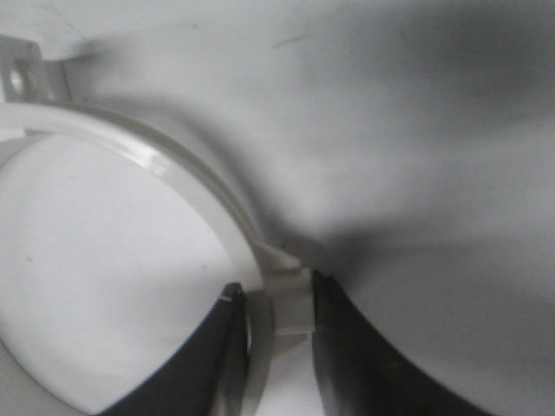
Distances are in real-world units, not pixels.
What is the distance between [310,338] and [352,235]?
1.48 inches

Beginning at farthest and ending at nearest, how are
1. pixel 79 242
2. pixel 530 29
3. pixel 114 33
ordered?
pixel 79 242 → pixel 114 33 → pixel 530 29

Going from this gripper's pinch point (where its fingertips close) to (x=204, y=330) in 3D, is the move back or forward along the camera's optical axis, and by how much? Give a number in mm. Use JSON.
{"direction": "back", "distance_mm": 29}

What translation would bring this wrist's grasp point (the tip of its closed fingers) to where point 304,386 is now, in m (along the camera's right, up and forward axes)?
(0.007, -0.032, 0.029)

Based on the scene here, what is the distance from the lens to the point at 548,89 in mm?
111

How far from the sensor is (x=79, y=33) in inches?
5.26

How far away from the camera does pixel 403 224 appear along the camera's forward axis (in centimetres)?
12.6

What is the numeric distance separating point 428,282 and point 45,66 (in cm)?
12.9

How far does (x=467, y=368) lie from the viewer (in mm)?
132

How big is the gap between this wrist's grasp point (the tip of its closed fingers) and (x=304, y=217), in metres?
0.031

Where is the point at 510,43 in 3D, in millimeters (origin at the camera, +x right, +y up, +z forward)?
(61, 40, 111)

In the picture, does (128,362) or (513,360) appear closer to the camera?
(513,360)

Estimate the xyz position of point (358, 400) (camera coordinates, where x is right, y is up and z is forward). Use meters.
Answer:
(0.013, -0.031, 0.066)

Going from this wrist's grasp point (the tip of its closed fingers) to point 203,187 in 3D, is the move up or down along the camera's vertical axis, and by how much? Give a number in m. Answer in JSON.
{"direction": "up", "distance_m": 0.035}

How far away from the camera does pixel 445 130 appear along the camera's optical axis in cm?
11.9

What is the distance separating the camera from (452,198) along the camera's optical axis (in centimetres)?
12.2

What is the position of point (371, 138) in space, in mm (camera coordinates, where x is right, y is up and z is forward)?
(28, 17, 123)

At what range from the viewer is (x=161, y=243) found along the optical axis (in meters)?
0.145

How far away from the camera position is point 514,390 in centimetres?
13.0

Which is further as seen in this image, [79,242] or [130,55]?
[79,242]

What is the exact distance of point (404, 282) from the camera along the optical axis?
130 mm

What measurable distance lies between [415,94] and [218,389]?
3.57 inches

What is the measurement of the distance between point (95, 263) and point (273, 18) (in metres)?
0.102

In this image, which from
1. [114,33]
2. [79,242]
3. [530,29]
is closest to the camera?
[530,29]

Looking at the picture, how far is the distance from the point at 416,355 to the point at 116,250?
105mm

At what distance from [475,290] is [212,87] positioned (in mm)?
98

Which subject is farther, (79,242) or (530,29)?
(79,242)
